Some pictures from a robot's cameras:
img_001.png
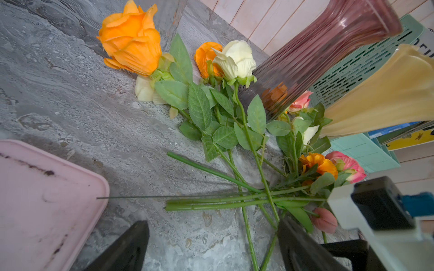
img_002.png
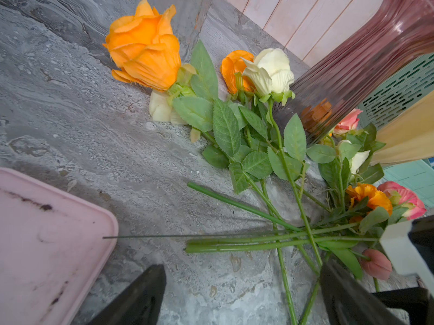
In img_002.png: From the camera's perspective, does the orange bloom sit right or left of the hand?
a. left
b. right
a.
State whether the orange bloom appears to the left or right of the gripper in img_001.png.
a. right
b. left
b.
